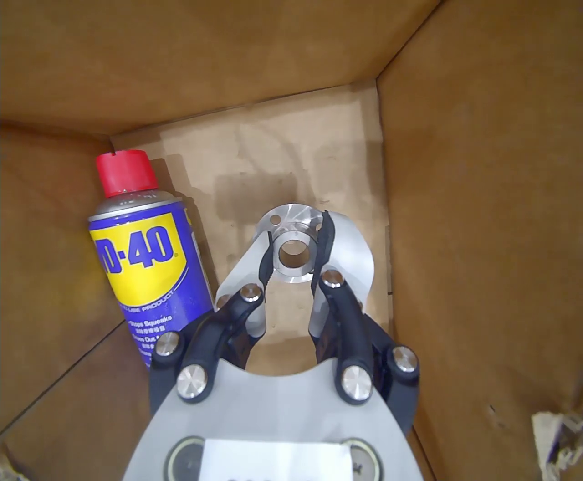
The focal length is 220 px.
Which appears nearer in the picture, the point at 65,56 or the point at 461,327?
the point at 65,56

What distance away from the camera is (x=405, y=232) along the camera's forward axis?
153 mm

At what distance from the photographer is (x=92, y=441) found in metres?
0.120

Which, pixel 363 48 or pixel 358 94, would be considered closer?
pixel 363 48

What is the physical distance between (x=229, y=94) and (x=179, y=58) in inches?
1.96

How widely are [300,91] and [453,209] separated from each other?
12.4 centimetres

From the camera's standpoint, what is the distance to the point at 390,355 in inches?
2.63

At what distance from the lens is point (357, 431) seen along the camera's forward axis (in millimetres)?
50

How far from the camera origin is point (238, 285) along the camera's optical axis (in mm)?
92

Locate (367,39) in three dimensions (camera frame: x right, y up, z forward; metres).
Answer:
(0.039, 0.093, 0.097)

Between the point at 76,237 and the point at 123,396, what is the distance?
12.1 centimetres

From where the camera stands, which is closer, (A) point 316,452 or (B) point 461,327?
(A) point 316,452

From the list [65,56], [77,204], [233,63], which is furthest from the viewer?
[77,204]

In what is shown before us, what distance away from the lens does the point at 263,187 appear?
0.178 metres

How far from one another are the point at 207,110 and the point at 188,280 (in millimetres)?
125

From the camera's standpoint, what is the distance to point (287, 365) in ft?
0.737

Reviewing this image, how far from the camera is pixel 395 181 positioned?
0.155 meters

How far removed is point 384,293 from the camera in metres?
0.196

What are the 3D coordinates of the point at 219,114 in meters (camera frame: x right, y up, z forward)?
(-0.051, 0.092, 0.165)

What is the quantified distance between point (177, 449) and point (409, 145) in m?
0.164

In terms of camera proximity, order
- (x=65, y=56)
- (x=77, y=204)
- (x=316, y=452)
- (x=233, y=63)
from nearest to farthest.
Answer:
(x=316, y=452), (x=65, y=56), (x=233, y=63), (x=77, y=204)

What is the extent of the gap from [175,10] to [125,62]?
0.121ft

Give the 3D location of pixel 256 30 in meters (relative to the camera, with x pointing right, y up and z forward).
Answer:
(-0.011, 0.080, 0.080)
